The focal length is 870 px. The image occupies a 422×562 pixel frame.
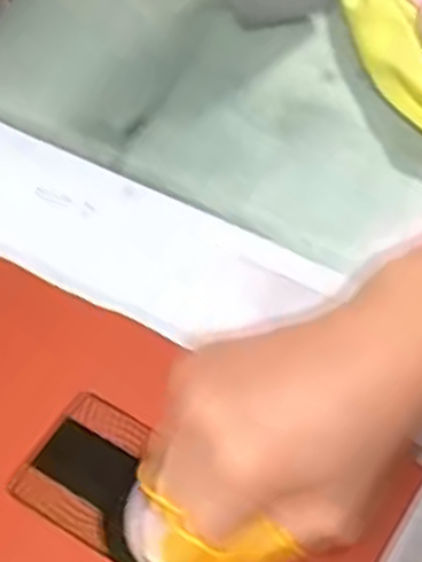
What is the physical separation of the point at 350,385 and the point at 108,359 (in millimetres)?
120

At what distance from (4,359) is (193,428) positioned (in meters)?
0.12

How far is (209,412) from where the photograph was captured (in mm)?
267

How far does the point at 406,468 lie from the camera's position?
0.32m

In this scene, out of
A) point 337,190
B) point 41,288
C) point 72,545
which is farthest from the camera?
point 337,190

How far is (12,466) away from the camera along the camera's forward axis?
0.33 meters

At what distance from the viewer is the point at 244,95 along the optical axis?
459mm

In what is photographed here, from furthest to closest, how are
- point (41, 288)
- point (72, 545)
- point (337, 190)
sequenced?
point (337, 190) > point (41, 288) > point (72, 545)

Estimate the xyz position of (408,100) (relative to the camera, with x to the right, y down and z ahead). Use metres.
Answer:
(0.099, -0.091, 0.434)

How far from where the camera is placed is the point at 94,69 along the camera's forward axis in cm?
47.7

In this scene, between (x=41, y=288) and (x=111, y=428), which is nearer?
(x=111, y=428)

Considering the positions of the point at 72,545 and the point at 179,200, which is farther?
the point at 179,200

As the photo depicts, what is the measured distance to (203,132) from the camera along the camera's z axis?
444 mm

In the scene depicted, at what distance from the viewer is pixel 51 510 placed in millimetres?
316

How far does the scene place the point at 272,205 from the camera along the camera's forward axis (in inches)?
16.24

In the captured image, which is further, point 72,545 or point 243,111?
point 243,111

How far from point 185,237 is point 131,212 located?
0.092 ft

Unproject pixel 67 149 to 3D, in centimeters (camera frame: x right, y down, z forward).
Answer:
(-7.0, -6.4, 43.4)

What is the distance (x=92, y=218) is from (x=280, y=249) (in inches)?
3.47

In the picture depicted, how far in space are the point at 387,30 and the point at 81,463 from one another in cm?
26.9

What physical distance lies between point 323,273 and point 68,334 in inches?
4.45

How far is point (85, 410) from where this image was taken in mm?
340

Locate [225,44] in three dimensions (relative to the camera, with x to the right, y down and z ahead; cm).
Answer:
(0.8, -13.0, 48.1)
